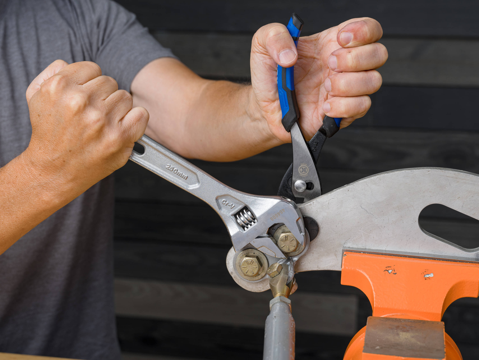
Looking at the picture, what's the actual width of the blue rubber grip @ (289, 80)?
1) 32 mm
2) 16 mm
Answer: 2)
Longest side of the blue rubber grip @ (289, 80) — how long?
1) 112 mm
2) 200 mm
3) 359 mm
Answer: 1)
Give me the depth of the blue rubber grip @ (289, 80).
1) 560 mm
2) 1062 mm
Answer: 1)
